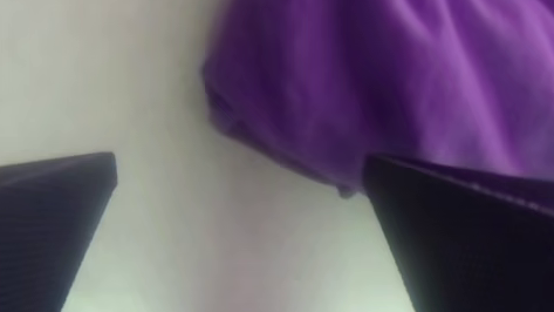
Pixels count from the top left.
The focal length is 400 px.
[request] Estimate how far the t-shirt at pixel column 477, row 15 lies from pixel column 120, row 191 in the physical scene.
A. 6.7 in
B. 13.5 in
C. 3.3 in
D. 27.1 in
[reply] A
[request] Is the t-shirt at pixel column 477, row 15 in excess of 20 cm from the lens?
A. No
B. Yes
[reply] A
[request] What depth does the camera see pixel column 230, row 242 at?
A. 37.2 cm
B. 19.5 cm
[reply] B
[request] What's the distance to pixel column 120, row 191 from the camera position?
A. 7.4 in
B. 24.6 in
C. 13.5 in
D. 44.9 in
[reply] A
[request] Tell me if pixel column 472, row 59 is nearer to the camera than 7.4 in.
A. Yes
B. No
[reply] A
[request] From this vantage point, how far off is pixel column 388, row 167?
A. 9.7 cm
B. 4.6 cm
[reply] A
